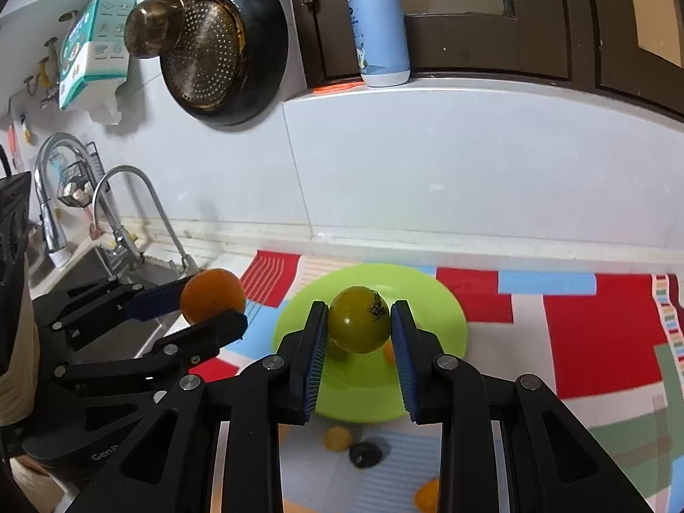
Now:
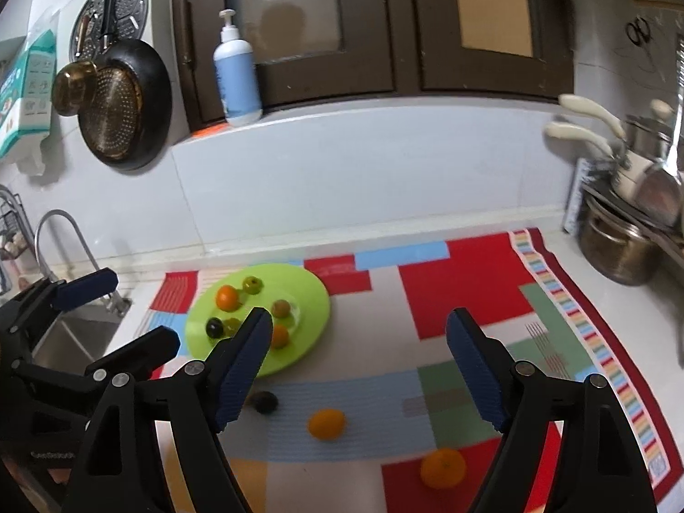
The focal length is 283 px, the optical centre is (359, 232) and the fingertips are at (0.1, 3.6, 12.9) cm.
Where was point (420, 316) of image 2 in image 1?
[561, 366]
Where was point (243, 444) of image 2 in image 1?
[327, 503]
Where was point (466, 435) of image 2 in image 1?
out of view
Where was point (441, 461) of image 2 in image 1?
out of view
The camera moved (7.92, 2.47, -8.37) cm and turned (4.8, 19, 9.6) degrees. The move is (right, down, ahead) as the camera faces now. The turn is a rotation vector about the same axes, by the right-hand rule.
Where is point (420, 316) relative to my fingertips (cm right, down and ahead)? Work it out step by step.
Match in image 1: (561, 366)
Lens distortion: too large to triangulate
Depth ~ 35.7 cm
Right of the camera ~ 8.1 cm
Down from the camera ~ 11.0 cm
Offset = (right, down, depth) - fingertips = (8.1, 11.0, 35.7) - (0.1, 3.6, 12.9) = (8.0, 7.4, 22.8) cm
Between the fingers? no
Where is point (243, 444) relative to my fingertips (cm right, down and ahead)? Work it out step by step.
Match in image 1: (327, 503)
Lens distortion: too large to triangulate
Depth ~ 21.5 cm
Right of the camera ~ -12.1 cm
Down from the camera ~ 22.0 cm
Offset = (right, down, depth) - fingertips = (-12.1, 22.0, 21.5) - (0.1, 3.6, 12.9) = (-12.2, 18.4, 8.6) cm
Between the fingers? no
